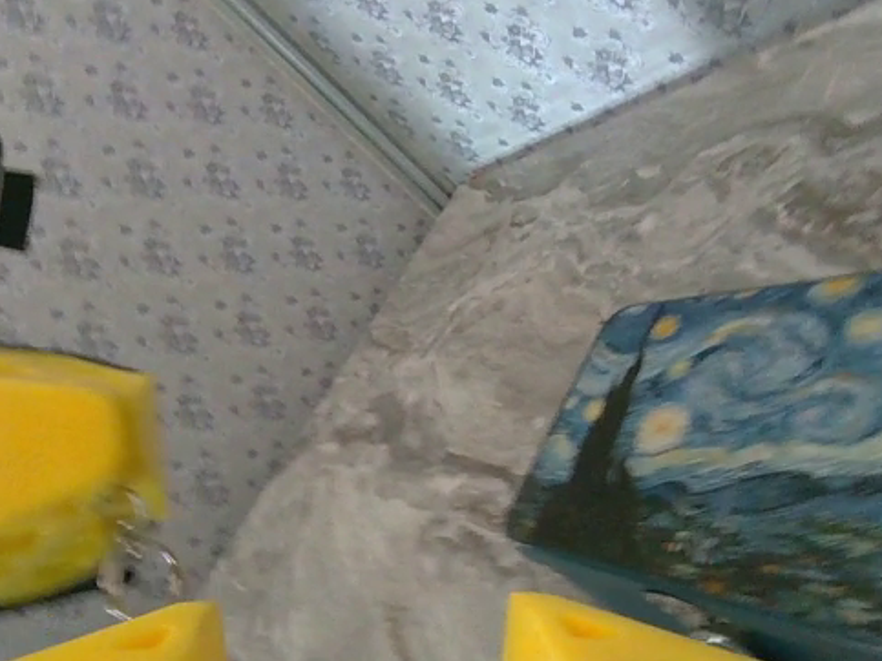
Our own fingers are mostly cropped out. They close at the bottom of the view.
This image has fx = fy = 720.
TCP to the blue painted box at column 756, row 435 along tool axis	14 centimeters
the blue painted box at column 756, row 435 lateral offset from the jaws	right by 14 centimeters
